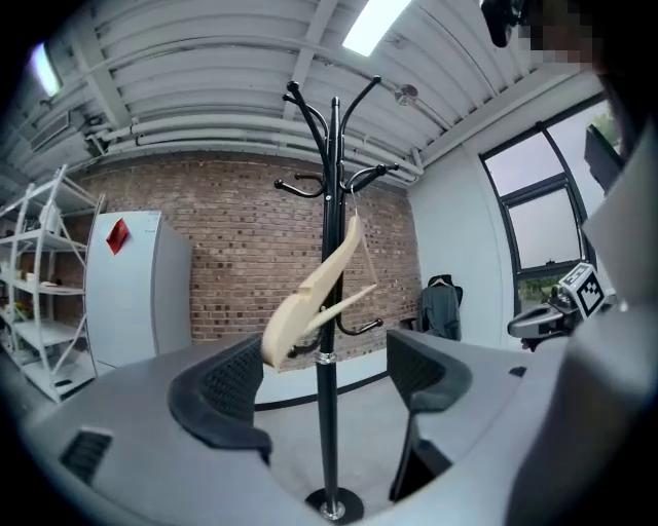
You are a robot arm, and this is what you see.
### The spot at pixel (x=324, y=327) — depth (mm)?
Its depth is about 316 mm.

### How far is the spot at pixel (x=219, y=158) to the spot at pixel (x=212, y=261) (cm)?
I'd say 105.2 cm.

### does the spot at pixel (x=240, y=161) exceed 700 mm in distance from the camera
yes

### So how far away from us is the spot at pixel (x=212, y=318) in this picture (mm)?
Estimated at 1040 mm.

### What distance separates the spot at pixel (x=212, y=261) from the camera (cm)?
Roughly 109.5 cm from the viewpoint.

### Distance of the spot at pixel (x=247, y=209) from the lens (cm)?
I'd estimate 125.8 cm.

